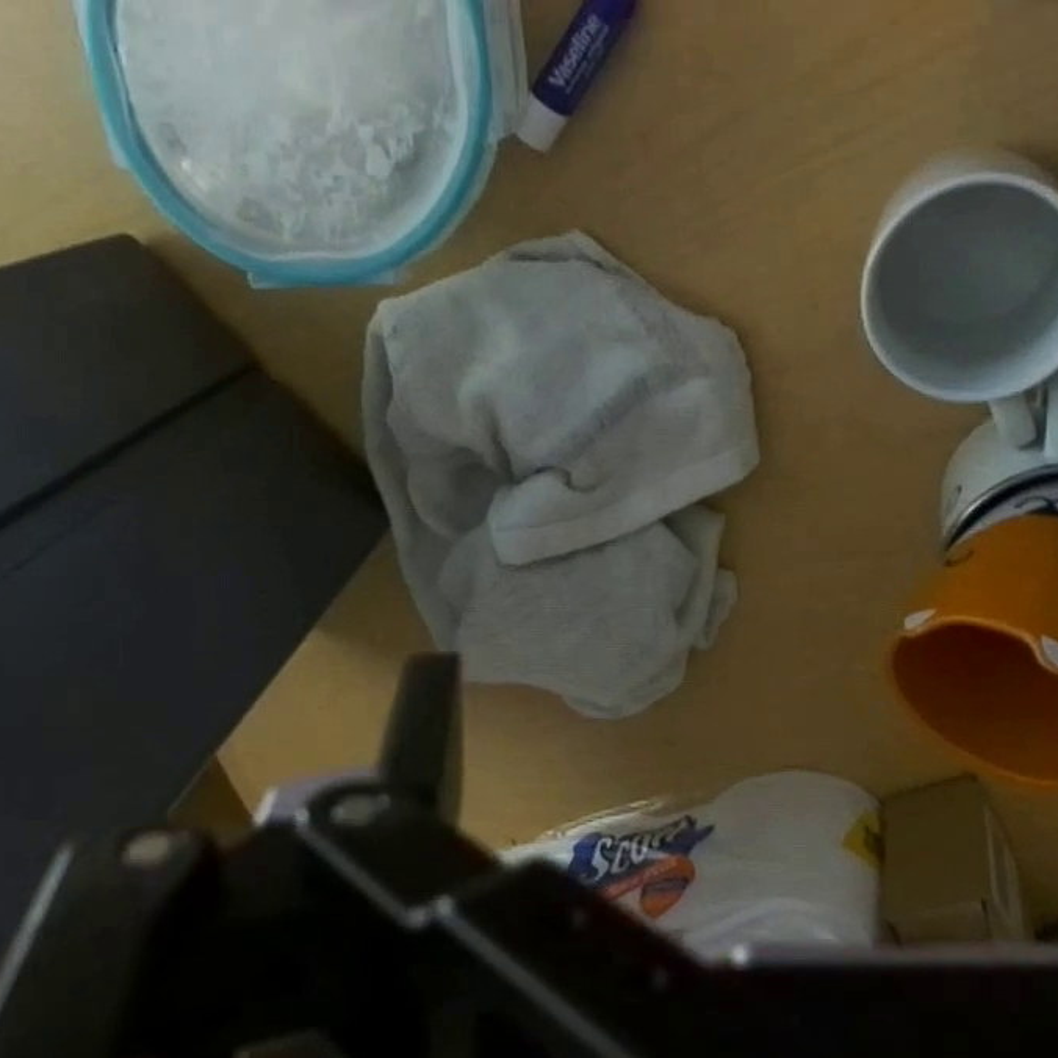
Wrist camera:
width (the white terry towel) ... 169 mm
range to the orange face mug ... 364 mm
